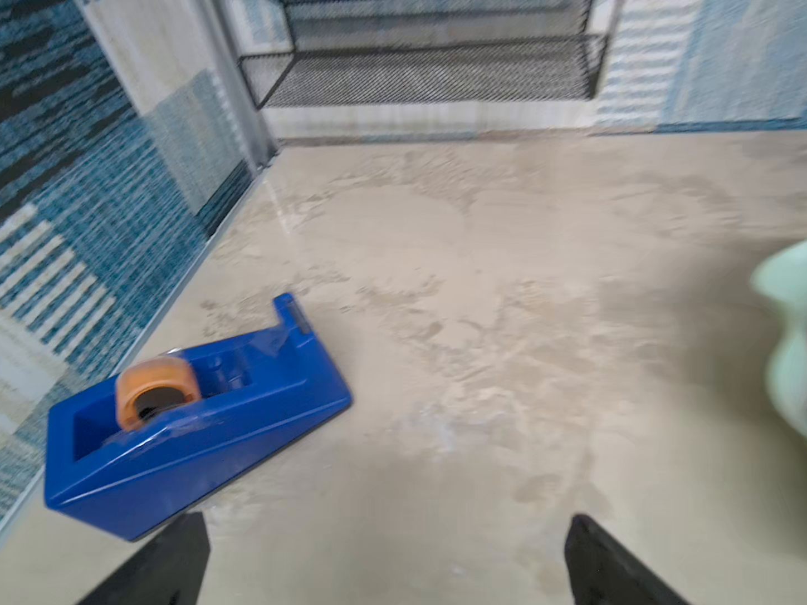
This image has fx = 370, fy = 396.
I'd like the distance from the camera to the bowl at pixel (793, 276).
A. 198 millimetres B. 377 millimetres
A

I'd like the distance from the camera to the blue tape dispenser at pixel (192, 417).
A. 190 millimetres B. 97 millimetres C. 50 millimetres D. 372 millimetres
A

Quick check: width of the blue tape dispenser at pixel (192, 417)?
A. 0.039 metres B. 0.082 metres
B

